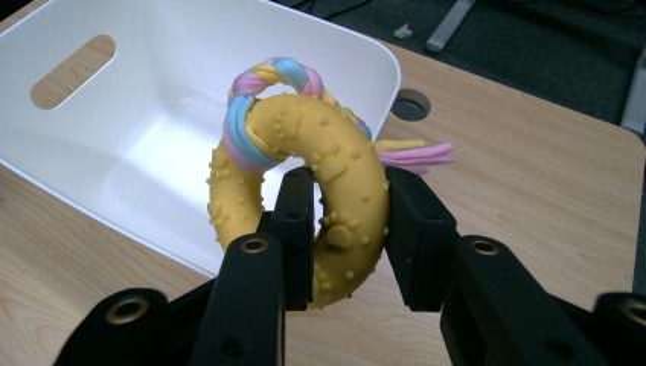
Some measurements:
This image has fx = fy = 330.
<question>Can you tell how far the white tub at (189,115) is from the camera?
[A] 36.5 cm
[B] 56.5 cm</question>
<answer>[A]</answer>
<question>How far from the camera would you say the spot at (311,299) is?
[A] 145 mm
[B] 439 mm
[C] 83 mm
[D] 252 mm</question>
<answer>[C]</answer>
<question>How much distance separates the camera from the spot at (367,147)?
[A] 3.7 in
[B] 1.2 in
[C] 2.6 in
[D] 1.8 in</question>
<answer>[A]</answer>
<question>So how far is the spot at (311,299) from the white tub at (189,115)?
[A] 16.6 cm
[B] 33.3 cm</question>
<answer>[B]</answer>
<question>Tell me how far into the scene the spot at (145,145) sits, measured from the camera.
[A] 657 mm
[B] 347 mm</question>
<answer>[B]</answer>
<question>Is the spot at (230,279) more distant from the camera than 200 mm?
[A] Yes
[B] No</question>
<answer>[B]</answer>
